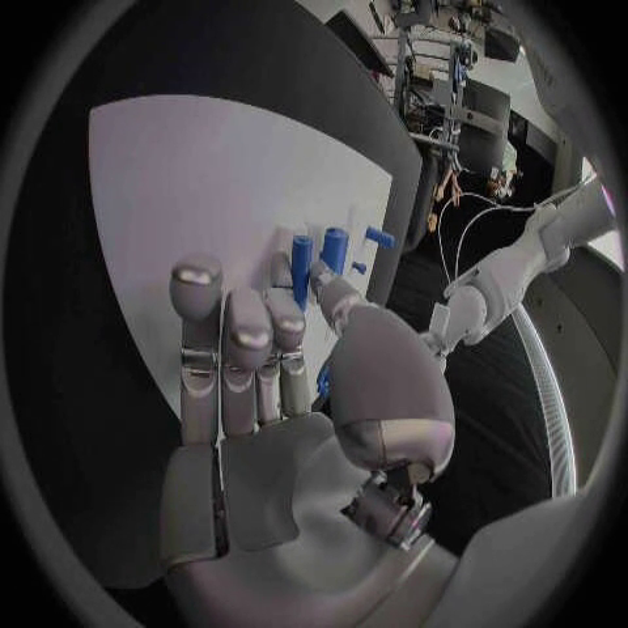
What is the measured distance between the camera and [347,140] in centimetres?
14.7

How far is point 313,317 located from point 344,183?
0.13 meters

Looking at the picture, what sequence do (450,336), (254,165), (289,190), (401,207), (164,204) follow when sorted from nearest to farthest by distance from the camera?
(164,204) < (254,165) < (289,190) < (450,336) < (401,207)

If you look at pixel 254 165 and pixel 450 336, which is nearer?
pixel 254 165

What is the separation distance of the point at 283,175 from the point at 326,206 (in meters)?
0.06

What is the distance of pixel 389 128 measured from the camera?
0.20 meters

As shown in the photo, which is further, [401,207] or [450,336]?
[401,207]

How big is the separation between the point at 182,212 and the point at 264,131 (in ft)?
0.20

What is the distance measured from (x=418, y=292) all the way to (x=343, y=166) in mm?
2056

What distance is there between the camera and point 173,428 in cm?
10.9

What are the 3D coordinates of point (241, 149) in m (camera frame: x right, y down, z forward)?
(-0.038, -0.073, 0.078)

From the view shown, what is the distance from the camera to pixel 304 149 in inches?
4.27

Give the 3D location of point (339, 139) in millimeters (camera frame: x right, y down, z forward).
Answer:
(30, -136, 139)

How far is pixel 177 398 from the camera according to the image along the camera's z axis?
0.10 metres

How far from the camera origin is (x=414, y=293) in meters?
1.77

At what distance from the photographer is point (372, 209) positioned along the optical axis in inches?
9.44

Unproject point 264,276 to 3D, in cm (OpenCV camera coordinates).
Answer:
(-3.3, -2.2, 13.1)

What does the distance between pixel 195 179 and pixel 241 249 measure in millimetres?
45

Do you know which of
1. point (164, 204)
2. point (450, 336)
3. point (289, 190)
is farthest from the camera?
point (450, 336)

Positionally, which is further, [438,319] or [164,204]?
[438,319]

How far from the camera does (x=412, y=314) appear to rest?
153.2 centimetres

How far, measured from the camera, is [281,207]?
11.7cm

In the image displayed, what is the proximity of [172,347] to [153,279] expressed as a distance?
1.48 inches
